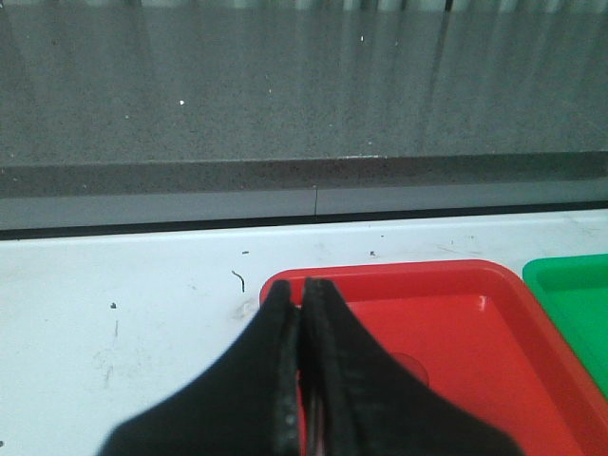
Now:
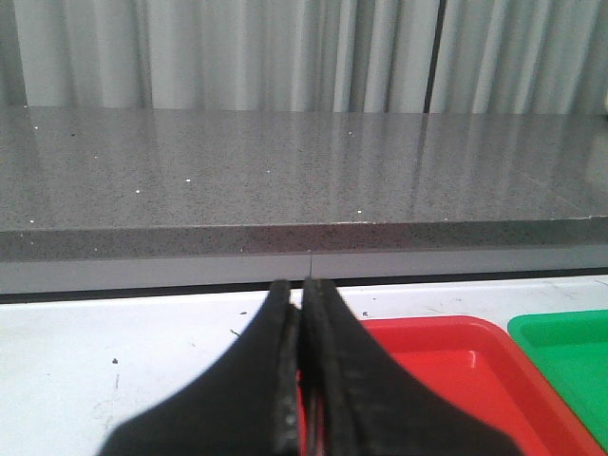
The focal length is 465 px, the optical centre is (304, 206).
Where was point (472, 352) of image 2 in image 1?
[482, 297]
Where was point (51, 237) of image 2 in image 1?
[35, 173]
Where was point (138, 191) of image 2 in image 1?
[127, 116]
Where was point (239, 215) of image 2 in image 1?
[238, 147]
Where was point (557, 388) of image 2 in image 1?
[571, 344]
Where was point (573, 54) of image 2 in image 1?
out of view
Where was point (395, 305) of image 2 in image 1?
[404, 243]
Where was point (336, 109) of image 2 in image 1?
[347, 6]
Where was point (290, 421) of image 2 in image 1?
on the gripper
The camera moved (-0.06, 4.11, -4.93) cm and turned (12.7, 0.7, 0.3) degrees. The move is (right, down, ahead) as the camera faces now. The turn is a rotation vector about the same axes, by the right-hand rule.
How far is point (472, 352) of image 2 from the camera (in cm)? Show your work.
Match in image 1: (482, 297)
Lens distortion: small
With the camera's turn undone = (482, 297) rotated by (-12.7, -0.7, -0.3) degrees = (489, 409)
Shift in y = 409 − 352 = 57 px
Pixels from centre = 409 − 206 = 203 px
Depth = (focal length × move down − pixels from centre × move ahead) ÷ shift = (465 × 4.11 − 203 × (-4.93)) ÷ 57 = (1911.15 − (-1000.79)) ÷ 57 = 2911.94 ÷ 57 = 51.1 cm
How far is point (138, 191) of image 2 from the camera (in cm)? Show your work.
Match in image 1: (127, 116)
Lens distortion: small
With the camera's turn undone = (127, 116) rotated by (-12.7, -0.7, -0.3) degrees = (123, 221)
Shift in y = 221 − 191 = 30 px
Pixels from centre = 221 − 206 = 15 px
Depth = (focal length × move down − pixels from centre × move ahead) ÷ shift = (465 × 4.11 − 15 × (-4.93)) ÷ 30 = (1911.15 − (-73.95)) ÷ 30 = 1985.1 ÷ 30 = 66.2 cm
